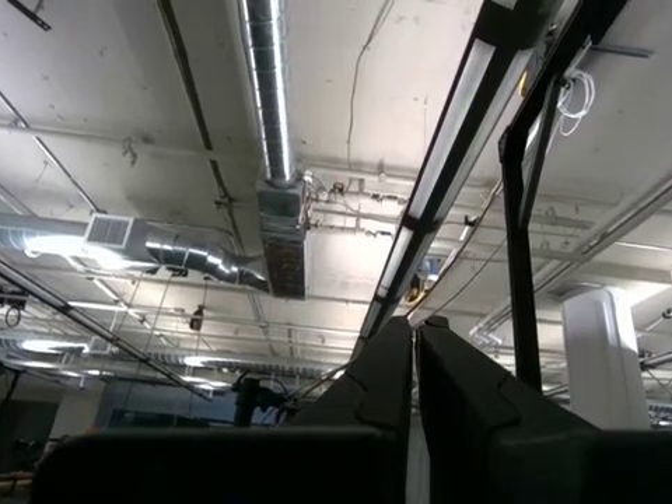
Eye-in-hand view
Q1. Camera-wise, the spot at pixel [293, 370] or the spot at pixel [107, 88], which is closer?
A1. The spot at pixel [107, 88]

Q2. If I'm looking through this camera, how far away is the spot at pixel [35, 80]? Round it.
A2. 7 feet

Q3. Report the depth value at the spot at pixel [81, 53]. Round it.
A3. 6 feet

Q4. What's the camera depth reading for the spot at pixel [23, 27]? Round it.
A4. 6 feet

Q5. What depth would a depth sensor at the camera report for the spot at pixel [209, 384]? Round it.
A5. 17 feet

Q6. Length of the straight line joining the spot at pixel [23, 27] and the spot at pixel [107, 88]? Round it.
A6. 1 foot

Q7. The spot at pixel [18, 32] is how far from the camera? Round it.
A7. 6 feet

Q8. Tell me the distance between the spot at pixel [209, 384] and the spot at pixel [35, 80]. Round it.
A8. 12 feet

